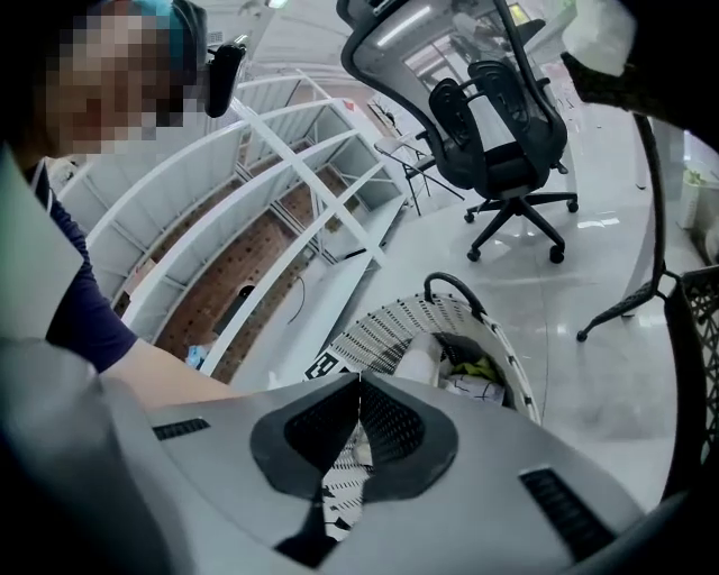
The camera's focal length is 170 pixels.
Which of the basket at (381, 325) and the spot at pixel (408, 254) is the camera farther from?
The spot at pixel (408, 254).

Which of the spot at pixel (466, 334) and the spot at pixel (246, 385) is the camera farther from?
The spot at pixel (246, 385).

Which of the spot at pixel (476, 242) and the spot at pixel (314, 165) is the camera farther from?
The spot at pixel (314, 165).

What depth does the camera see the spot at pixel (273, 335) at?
Approximately 128.0 cm.

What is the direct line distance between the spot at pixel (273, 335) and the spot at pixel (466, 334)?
Approximately 138.5 cm.

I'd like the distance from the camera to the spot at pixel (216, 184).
Approximately 96.3 cm.

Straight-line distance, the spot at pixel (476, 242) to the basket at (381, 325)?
Approximately 62.6 cm.

